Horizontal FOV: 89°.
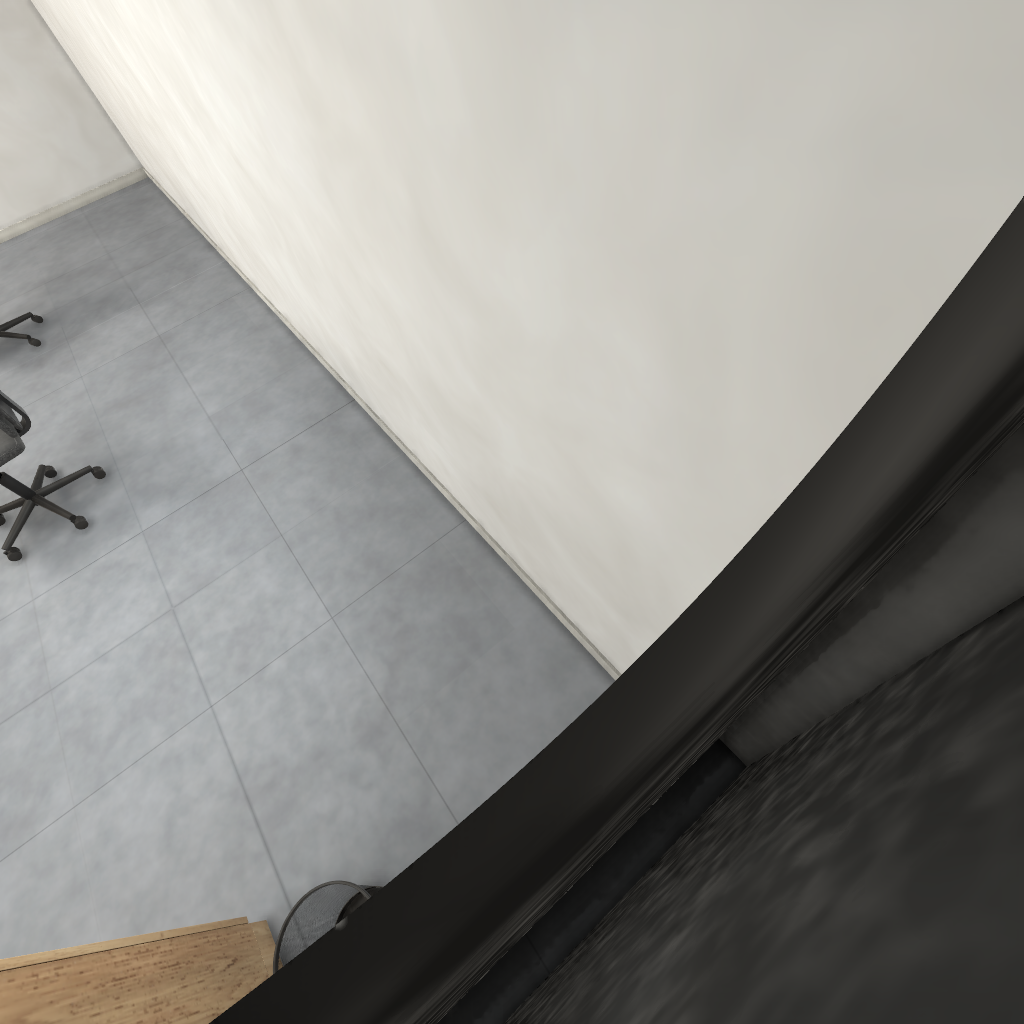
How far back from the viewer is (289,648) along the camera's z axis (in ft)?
6.295

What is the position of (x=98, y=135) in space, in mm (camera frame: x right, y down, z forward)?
(-3530, -3214, 4408)

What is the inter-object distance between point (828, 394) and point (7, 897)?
2525 millimetres

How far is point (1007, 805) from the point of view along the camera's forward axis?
230mm

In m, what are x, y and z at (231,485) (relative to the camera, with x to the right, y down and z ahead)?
(-1.318, -0.125, 2.427)

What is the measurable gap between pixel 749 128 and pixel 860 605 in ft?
1.979

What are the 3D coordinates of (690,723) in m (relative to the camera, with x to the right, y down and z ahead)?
(0.023, 0.028, 0.068)

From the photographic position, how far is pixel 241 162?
1570 millimetres

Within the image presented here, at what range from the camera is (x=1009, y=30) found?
23.4 centimetres

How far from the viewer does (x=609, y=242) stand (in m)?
0.519

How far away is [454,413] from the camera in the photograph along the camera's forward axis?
134.9 centimetres

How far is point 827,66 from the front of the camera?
0.295 meters

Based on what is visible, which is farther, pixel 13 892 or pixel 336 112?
pixel 13 892

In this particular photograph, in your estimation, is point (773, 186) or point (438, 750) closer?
point (773, 186)

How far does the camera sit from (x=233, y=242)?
2.838 m

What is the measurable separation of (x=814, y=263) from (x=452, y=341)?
2.534 feet

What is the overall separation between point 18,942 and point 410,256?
2.237 meters

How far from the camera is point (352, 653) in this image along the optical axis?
187.0cm

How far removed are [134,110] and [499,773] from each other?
3846 millimetres

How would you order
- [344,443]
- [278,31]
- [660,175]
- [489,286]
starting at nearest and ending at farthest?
1. [660,175]
2. [489,286]
3. [278,31]
4. [344,443]

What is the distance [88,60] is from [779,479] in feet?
15.593

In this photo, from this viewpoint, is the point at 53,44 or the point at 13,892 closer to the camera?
the point at 13,892

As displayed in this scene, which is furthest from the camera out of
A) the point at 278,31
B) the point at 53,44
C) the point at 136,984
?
the point at 53,44
